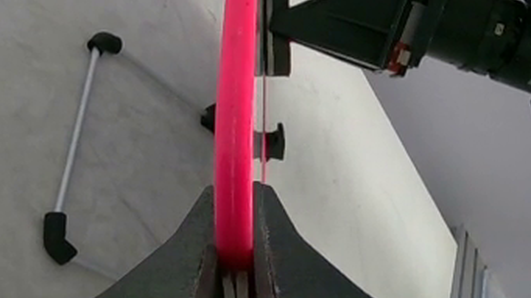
Sideways, where's the thin metal leg seen at <75, 142> compared to the fingertips? left by 0.092 m
Robot, how far forward along the approach axis is the thin metal leg seen at <75, 142> from your fingertips? approximately 0.126 m
